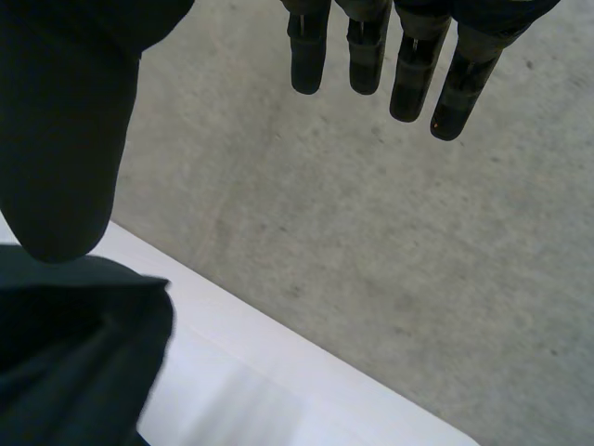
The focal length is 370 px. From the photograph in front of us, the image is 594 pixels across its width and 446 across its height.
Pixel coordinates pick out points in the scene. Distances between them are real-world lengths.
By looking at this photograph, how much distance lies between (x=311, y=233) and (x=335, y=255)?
0.060m

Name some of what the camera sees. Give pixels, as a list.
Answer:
- shorts (74, 353)

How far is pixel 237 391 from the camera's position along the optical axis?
54.1 cm

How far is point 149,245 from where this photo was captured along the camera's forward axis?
75.9 cm

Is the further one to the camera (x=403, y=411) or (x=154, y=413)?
(x=403, y=411)

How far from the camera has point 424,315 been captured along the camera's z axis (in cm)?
65.5

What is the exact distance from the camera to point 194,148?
717 millimetres

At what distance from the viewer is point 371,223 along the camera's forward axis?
25.86 inches

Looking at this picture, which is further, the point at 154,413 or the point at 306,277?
the point at 306,277

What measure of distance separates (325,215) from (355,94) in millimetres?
219

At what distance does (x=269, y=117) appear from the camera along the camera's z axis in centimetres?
67.6

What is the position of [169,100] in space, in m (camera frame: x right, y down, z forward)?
(-0.245, -0.235, 0.718)

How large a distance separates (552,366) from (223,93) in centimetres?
75.7

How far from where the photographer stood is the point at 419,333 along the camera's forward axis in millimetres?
661

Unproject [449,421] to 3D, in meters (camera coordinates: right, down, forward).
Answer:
(0.287, 0.370, 0.667)

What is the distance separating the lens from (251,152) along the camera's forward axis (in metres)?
0.692

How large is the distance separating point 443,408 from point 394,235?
333mm
